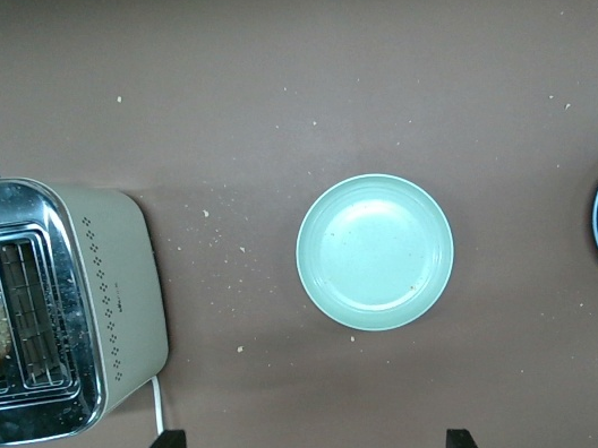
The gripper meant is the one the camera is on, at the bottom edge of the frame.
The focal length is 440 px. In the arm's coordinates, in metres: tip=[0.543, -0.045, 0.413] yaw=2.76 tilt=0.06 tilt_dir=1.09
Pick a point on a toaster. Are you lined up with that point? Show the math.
Toaster: pixel (71, 276)
Where the gripper would land: (339, 275)
Gap right in the image ≈ -0.241 m
Gap up in the image ≈ 0.031 m
Image right, in the arm's axes = (cos(yaw), sin(yaw)) = (cos(2.76), sin(2.76)) = (-0.928, 0.372)
Image up, in the arm's axes = (-sin(yaw), cos(yaw)) = (-0.372, -0.928)
Move = gap right · image right + gap up · image up = -0.241 · (-0.928, 0.372) + 0.031 · (-0.372, -0.928) = (0.212, -0.118) m
Target = tip + move = (0.543, -0.045) + (0.212, -0.118) = (0.755, -0.163) m
Distance to move = √(0.212² + (-0.118)²) = 0.243 m
Lined up (within 0.02 m)? 0.243 ≥ 0.02, so no
